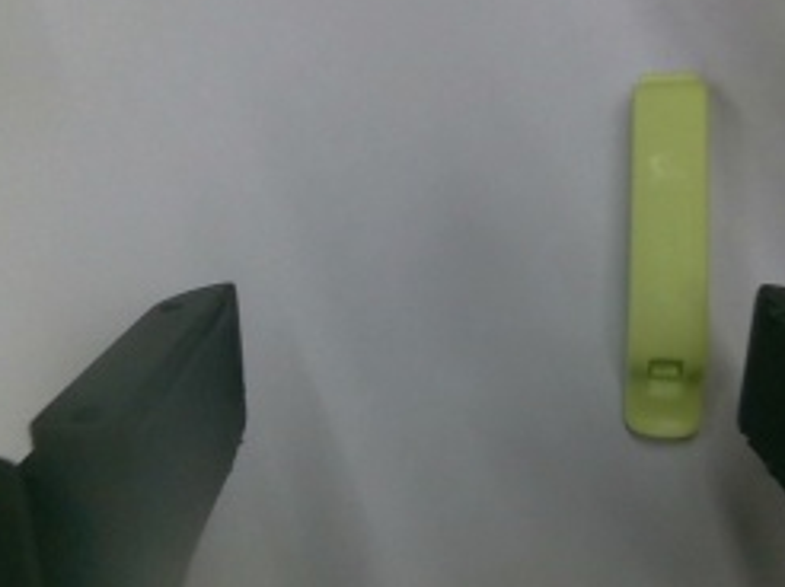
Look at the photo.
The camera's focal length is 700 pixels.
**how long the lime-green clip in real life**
2.6 inches

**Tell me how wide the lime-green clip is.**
0.5 inches

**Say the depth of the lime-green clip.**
4.8 inches

